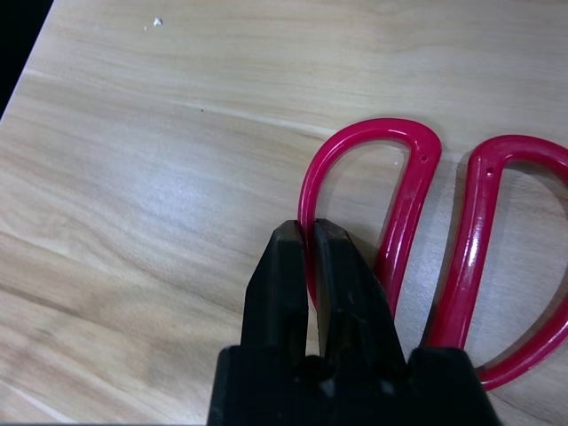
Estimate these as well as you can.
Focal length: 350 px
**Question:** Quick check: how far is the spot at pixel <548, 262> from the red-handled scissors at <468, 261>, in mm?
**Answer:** around 25 millimetres

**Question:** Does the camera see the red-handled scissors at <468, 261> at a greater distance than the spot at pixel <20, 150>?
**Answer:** no

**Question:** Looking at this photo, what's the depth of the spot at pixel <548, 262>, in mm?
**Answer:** around 110 millimetres

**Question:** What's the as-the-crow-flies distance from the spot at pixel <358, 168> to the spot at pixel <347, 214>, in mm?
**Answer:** around 18 millimetres

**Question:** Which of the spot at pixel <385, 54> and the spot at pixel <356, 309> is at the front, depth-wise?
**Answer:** the spot at pixel <356, 309>

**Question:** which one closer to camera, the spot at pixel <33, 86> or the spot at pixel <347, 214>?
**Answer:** the spot at pixel <347, 214>

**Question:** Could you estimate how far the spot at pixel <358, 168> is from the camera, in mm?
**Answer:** around 131 millimetres

